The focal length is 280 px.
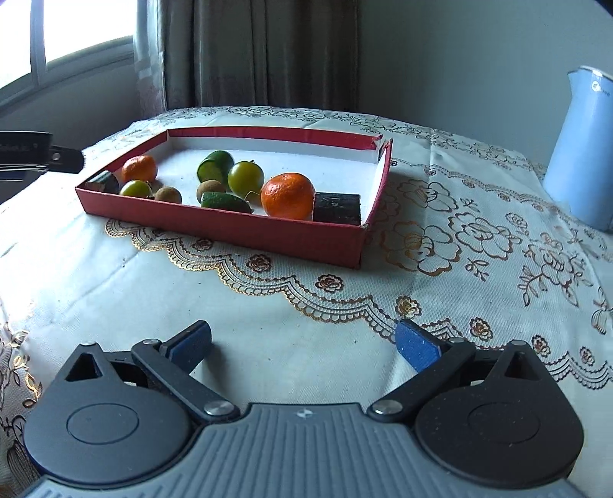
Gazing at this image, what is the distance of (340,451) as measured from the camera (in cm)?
4.4

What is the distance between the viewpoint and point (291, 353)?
14.8cm

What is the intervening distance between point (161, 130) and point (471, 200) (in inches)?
22.26

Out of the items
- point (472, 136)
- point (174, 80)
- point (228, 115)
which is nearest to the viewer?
point (228, 115)

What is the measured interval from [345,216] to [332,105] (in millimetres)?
1177

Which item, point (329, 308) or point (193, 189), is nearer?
point (329, 308)

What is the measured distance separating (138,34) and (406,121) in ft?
3.549

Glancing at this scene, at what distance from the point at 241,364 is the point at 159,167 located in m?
0.306

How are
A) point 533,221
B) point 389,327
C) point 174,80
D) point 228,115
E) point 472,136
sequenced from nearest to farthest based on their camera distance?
point 389,327, point 533,221, point 228,115, point 174,80, point 472,136

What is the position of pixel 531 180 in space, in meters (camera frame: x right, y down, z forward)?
(0.369, -0.121, 0.345)

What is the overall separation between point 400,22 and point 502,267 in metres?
1.176

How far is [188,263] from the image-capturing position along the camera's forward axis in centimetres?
20.2

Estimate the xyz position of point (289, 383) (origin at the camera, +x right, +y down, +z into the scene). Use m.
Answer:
(-0.007, 0.064, 0.134)

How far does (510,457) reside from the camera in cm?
3.2

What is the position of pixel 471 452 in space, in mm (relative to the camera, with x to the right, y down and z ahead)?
(31, 37, 37)

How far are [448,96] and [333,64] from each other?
51.0 cm

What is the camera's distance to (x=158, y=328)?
15.6cm

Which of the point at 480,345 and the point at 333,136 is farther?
the point at 333,136

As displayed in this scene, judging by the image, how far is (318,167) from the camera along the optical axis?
1.048ft

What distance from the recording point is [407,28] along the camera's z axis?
83.2 centimetres

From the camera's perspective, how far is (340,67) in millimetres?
1080

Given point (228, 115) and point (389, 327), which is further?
point (228, 115)

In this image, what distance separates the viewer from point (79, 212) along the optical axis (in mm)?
265
